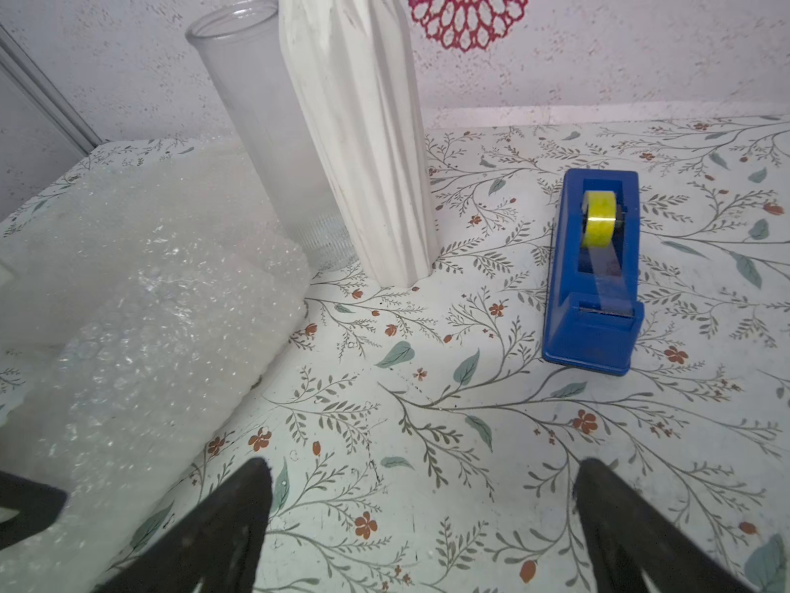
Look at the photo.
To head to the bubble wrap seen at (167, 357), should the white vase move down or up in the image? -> down
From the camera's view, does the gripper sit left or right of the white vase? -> right
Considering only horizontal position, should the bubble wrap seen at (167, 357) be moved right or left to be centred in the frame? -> right
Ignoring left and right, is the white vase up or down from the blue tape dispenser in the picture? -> up
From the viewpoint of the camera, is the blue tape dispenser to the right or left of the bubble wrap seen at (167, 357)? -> right
